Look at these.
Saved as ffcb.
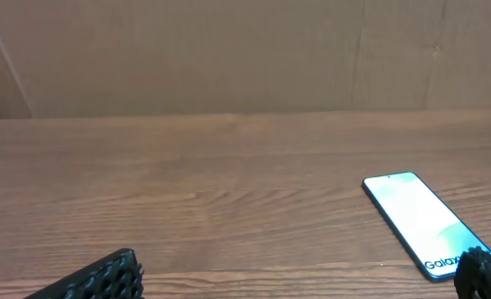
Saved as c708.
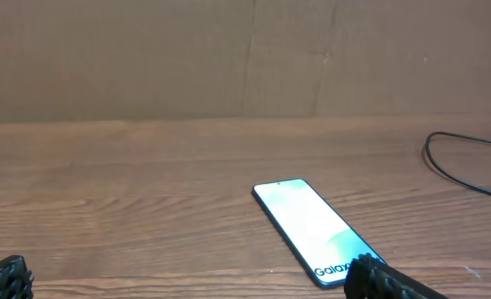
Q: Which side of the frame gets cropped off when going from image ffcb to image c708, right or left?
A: left
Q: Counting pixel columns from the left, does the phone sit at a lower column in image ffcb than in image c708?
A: no
